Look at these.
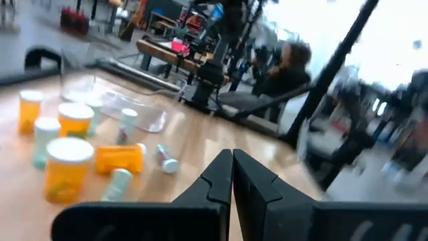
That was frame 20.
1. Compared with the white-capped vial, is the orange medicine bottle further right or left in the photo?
Right.
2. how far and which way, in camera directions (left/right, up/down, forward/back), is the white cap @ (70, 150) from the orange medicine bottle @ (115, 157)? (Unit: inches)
0.5 in left, 0.8 in up, 3.3 in back.
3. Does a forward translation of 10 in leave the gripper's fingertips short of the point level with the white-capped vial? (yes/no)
No.
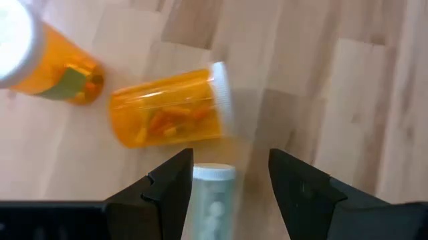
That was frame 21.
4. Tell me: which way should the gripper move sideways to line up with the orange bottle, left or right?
Left.
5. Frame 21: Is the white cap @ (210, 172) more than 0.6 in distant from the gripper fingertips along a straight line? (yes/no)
Yes.
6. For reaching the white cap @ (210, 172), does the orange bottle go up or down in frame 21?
Down.
